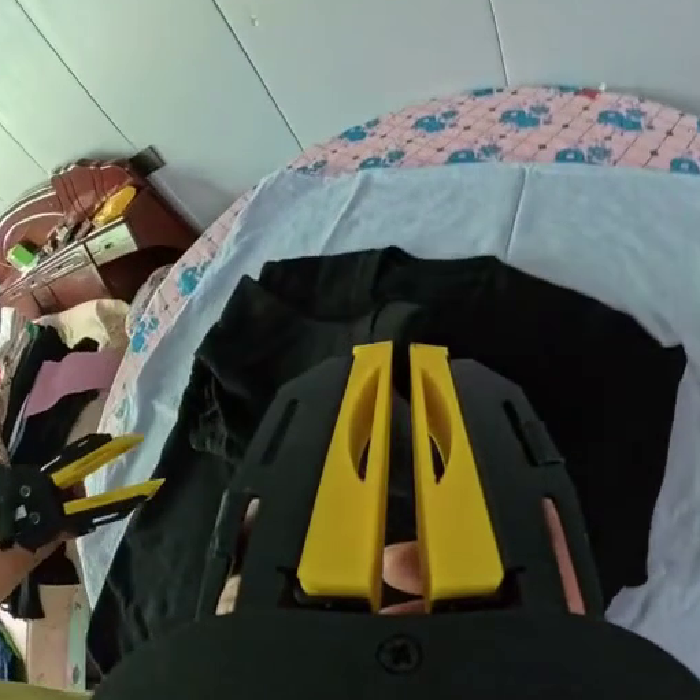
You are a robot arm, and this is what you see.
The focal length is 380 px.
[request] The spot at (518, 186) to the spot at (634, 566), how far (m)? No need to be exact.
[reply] 0.61 m.
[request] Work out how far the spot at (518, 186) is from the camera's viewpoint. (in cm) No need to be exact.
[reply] 60 cm.
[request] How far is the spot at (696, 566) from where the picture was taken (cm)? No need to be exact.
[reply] 25 cm.
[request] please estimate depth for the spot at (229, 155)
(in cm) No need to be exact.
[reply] 132 cm.
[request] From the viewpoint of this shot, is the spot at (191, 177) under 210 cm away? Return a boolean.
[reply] True
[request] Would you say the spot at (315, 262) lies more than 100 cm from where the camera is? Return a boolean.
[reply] False
